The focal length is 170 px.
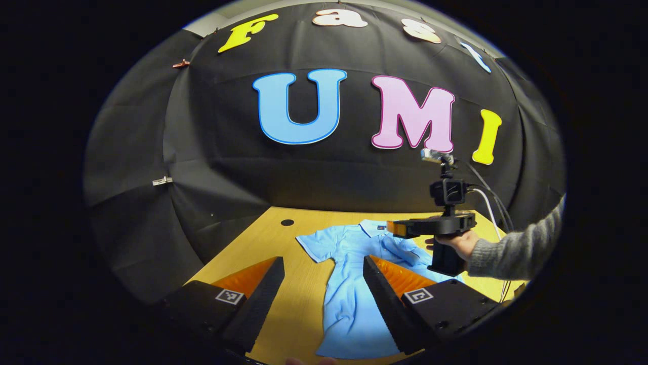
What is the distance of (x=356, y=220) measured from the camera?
0.628 metres

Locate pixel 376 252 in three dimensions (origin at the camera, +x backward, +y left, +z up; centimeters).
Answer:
(-42.6, -16.3, -23.2)

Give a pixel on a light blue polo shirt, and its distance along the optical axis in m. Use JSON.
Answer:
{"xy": [349, 304], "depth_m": 0.232}

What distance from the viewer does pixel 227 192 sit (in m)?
0.627

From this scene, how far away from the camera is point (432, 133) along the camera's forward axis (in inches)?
18.16

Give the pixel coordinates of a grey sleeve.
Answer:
(511,253)

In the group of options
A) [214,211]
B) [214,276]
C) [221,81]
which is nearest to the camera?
[214,276]

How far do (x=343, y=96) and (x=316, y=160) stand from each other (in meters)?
0.277

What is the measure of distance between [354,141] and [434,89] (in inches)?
16.06

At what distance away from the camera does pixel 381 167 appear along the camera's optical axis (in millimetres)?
556

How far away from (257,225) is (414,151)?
2.202ft

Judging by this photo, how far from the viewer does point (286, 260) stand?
386mm

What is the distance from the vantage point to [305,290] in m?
0.277

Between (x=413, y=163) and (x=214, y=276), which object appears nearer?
(x=214, y=276)

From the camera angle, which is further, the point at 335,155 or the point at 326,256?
the point at 335,155

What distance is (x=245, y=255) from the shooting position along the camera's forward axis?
1.265 feet

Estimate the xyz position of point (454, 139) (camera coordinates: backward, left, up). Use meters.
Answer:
(-0.449, -0.512, 0.197)

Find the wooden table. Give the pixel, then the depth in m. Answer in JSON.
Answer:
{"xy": [258, 243], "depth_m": 0.457}

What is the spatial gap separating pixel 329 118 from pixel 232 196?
54.7 centimetres

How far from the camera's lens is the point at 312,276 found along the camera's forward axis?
331 millimetres
